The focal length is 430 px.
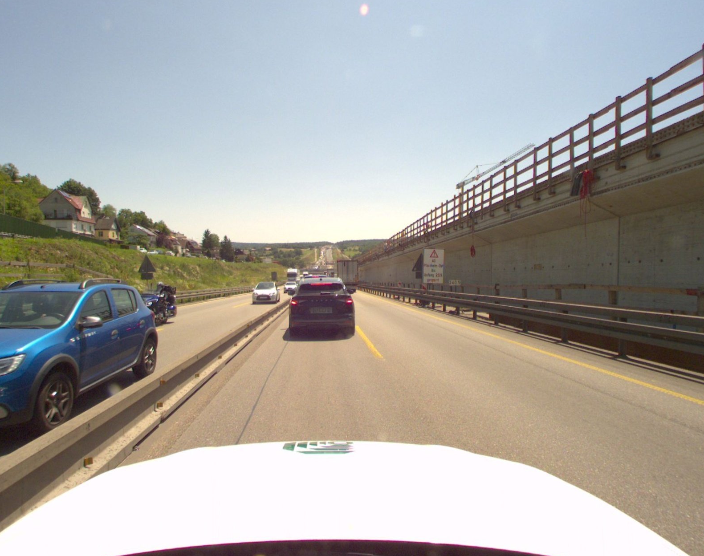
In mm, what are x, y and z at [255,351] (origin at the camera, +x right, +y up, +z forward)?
(-2161, -1580, 9253)

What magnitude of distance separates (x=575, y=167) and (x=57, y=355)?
15136 millimetres

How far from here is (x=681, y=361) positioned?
27.5 ft

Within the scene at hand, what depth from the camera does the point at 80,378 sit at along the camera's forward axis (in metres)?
4.72

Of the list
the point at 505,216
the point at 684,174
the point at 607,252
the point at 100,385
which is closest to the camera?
the point at 100,385

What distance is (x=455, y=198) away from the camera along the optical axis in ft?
88.1

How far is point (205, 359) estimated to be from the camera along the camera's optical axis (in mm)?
6753

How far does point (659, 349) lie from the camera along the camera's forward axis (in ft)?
29.1

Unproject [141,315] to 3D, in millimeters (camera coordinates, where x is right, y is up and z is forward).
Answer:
(-3377, -589, 6582)

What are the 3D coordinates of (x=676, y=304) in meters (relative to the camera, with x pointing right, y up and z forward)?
(8.37, -0.70, 12.19)

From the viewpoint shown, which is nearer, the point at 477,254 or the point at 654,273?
the point at 654,273

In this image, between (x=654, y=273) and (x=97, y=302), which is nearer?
(x=97, y=302)

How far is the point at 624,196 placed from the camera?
42.4 ft

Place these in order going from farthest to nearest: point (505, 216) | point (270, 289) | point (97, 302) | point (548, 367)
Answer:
point (270, 289)
point (505, 216)
point (548, 367)
point (97, 302)

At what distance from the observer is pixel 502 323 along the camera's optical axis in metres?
14.7

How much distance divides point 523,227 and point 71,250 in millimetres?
31458

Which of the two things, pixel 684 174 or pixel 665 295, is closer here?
pixel 684 174

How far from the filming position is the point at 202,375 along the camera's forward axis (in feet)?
20.7

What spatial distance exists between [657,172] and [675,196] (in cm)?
91

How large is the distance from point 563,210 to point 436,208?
1569cm

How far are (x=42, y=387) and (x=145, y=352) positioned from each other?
2275mm

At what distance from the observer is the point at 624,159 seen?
1248 centimetres

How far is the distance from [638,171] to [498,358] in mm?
7280
